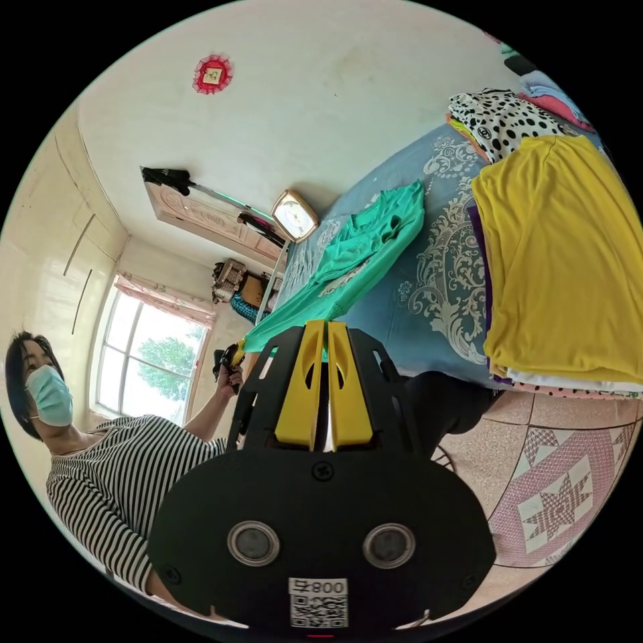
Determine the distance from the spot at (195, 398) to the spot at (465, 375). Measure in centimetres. Approx. 415.0 centimetres
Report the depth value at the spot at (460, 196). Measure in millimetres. Approx. 365 millimetres
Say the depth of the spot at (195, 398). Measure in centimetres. Approx. 304.7 centimetres
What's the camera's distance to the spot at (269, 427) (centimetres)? Approx. 6.0 centimetres
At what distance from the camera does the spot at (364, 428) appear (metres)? Approx. 0.062 metres
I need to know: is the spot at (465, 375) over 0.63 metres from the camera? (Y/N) N
